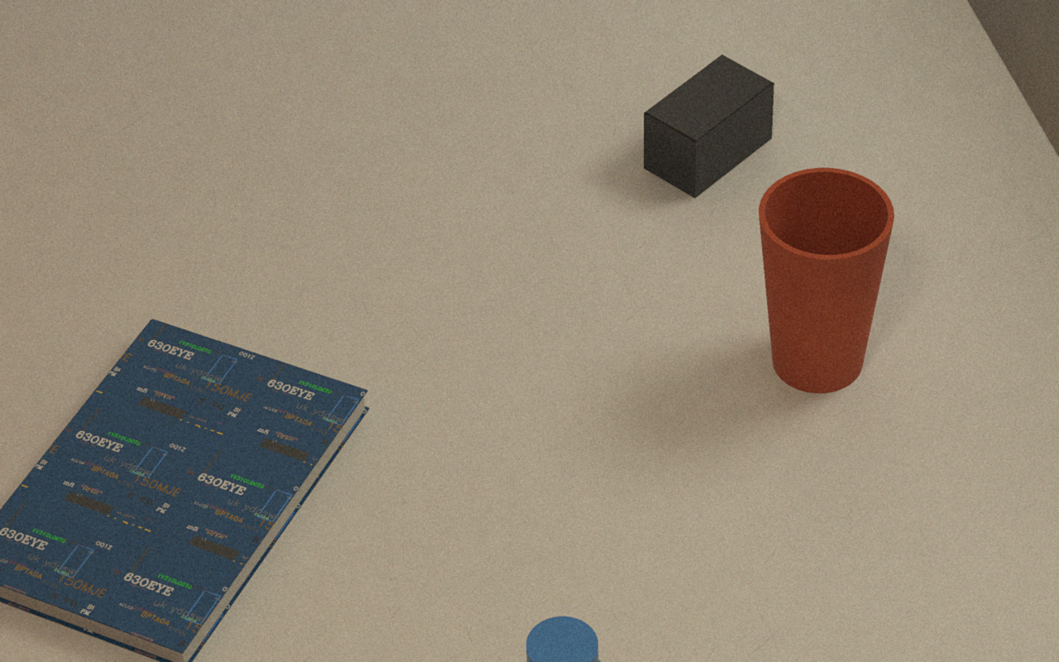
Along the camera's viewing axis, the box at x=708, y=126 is 1.6 m out.
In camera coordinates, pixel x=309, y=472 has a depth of 1.4 m.
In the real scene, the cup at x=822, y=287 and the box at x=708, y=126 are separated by 0.2 m, point to point.
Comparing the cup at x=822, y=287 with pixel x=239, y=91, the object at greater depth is pixel x=239, y=91.
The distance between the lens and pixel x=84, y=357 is 1.5 m.
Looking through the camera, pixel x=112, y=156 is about 1.6 m away.
